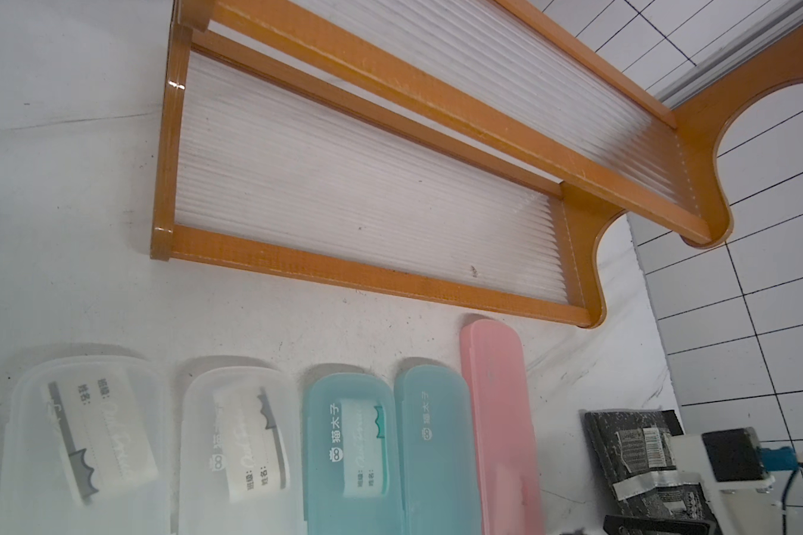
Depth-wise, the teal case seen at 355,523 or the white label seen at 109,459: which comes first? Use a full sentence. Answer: Between the white label seen at 109,459 and the teal case seen at 355,523, the nearer to the camera turns out to be the white label.
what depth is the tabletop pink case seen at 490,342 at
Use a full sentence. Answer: The tabletop pink case seen at 490,342 is at a depth of 42.0 cm.
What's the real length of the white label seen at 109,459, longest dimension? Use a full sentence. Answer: The estimated length of the white label seen at 109,459 is 7.1 cm.
